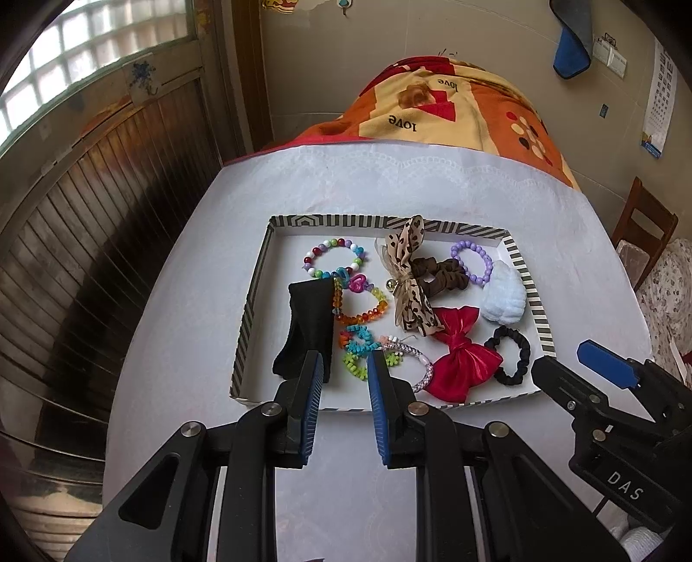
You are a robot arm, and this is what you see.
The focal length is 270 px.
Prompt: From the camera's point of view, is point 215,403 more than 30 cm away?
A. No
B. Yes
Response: A.

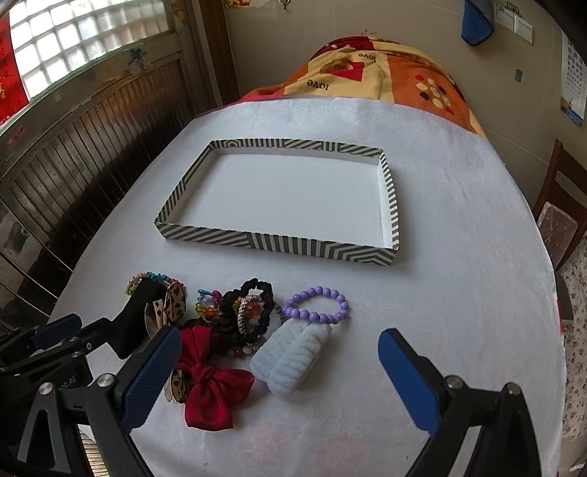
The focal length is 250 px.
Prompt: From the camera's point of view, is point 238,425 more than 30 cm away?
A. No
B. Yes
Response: A.

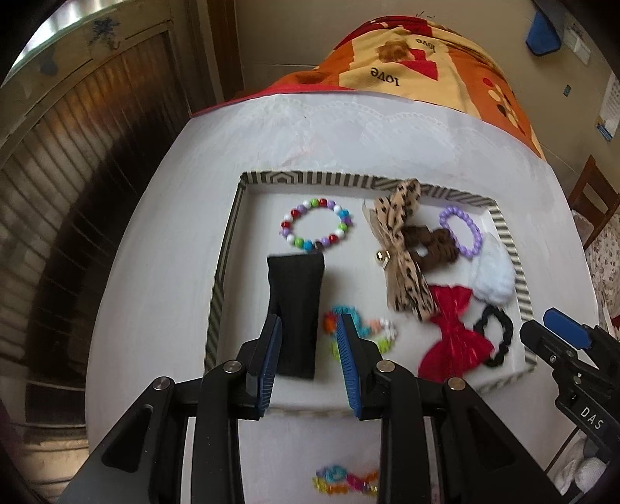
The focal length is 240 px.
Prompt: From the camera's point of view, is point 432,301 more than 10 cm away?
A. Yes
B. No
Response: A.

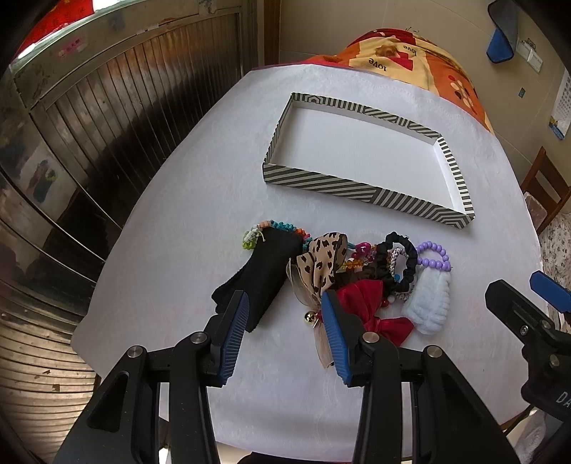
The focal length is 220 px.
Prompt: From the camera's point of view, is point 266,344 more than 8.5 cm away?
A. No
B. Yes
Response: B.

